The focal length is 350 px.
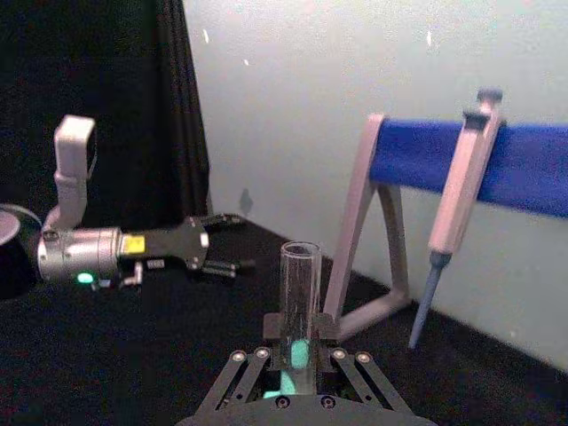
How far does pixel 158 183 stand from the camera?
1016 millimetres

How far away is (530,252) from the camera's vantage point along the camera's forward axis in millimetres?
391

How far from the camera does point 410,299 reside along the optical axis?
1.692ft

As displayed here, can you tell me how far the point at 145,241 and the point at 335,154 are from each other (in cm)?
35.6

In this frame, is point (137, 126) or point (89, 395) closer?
point (89, 395)

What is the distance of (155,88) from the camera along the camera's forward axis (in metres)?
0.95

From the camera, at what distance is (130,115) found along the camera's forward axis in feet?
3.05

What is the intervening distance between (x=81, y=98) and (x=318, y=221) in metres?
0.66

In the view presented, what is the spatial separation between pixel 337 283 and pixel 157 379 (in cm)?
22.9

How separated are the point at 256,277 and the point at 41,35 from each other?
0.74m

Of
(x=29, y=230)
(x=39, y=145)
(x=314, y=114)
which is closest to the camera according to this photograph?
(x=29, y=230)

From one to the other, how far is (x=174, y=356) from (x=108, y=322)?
0.431 feet

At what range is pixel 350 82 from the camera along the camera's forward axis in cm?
55.0

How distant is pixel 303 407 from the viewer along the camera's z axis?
3.84 inches

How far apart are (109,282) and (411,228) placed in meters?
0.41

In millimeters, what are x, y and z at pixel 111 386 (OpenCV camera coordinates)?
(-182, 185, 369)

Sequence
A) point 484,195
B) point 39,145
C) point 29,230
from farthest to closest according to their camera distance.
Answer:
point 39,145 > point 29,230 > point 484,195

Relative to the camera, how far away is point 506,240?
409mm

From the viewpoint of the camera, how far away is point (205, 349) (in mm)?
427

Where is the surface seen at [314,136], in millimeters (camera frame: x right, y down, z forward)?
(60, -142, 645)

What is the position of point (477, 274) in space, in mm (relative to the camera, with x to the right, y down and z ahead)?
(250, 79, 445)

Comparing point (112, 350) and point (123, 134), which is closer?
point (112, 350)

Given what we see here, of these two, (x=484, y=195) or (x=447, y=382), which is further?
(x=447, y=382)
